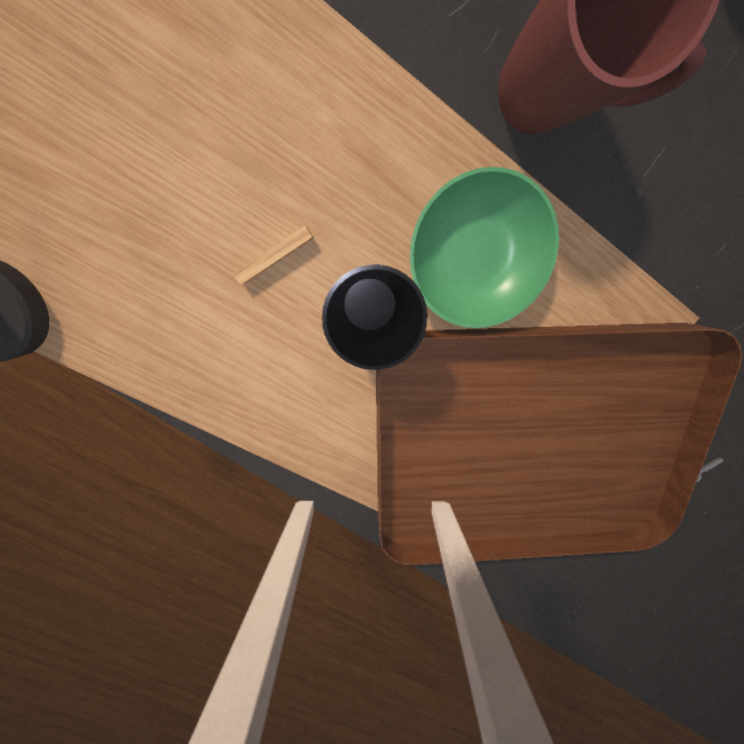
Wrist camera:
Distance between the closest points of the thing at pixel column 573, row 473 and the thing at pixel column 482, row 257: 8 mm
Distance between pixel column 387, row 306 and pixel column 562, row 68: 187 mm
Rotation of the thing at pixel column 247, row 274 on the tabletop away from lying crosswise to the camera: 31 deg
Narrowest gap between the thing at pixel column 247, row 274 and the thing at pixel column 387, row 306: 47 mm
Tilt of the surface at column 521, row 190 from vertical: 33 deg
